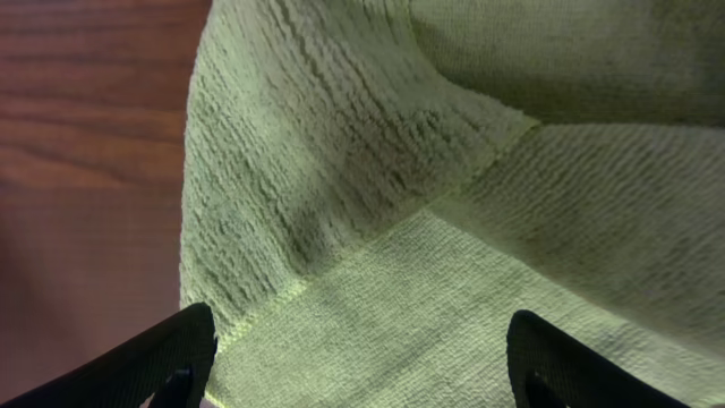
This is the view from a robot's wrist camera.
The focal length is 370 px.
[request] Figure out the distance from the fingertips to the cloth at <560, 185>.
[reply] 6.7 cm
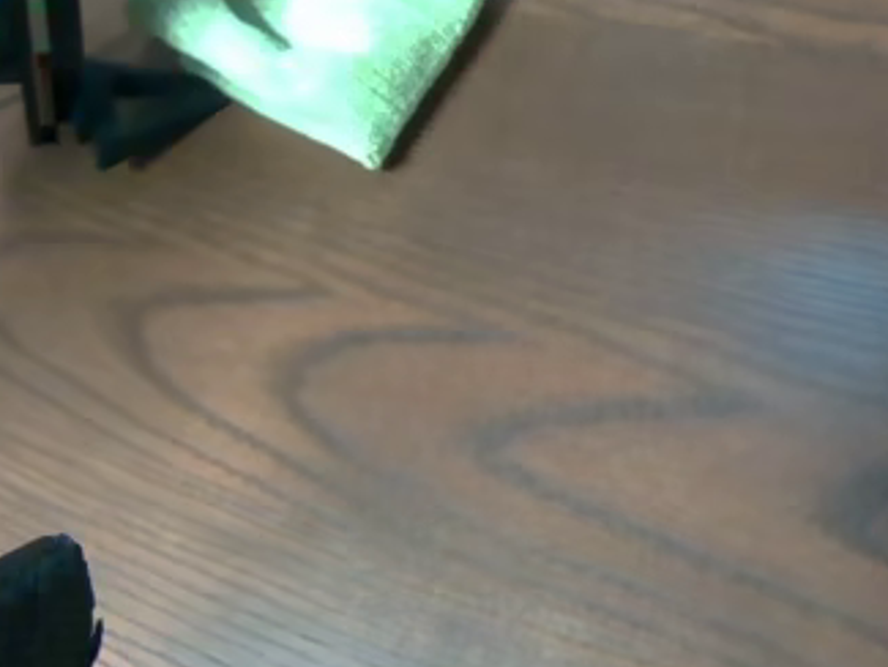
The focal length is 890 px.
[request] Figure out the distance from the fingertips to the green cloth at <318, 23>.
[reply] 38.5 cm
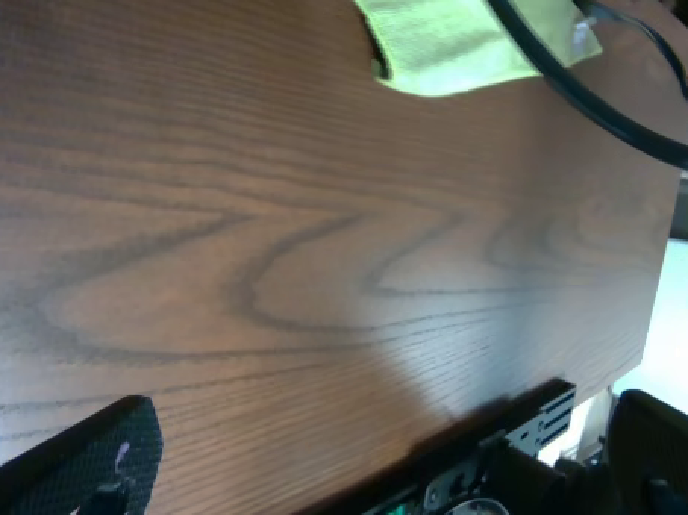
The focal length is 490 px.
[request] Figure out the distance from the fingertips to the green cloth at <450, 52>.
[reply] 28.8 cm
